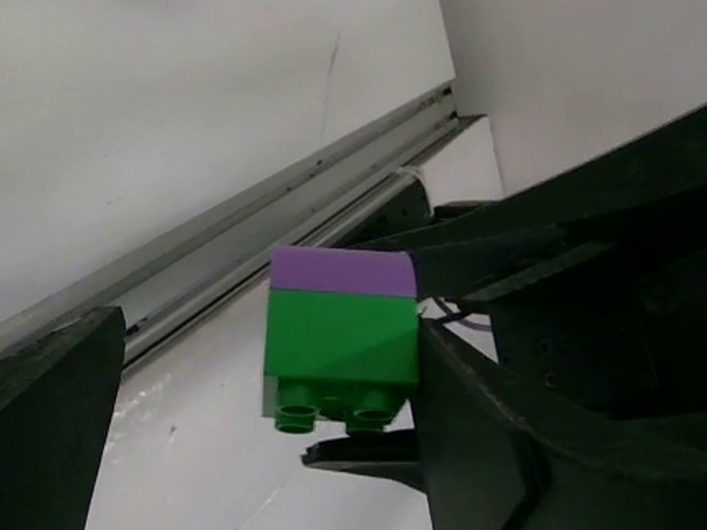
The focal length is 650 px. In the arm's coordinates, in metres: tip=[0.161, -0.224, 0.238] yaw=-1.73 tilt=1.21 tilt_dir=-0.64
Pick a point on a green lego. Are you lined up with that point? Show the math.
Green lego: pixel (340, 350)
Spot straight below the gripper: (259, 325)
Error right in the image ≈ 0.000 m
Error up in the image ≈ -0.004 m
Image right, in the arm's axes = (cos(yaw), sin(yaw)) = (cos(-1.73), sin(-1.73)) = (-0.159, -0.987)
Image up, in the arm's axes = (-sin(yaw), cos(yaw)) = (0.987, -0.159)
Move = error right × image right + error up × image up = 0.000 × (-0.159, -0.987) + (-0.004) × (0.987, -0.159) = (-0.004, 0.001) m
Target = tip + move = (0.161, -0.224) + (-0.004, 0.001) = (0.157, -0.223) m
Distance to move = √((-0.004)² + 0.001²) = 0.004 m
Lined up (within 0.02 m)? 0.004 < 0.02, so yes
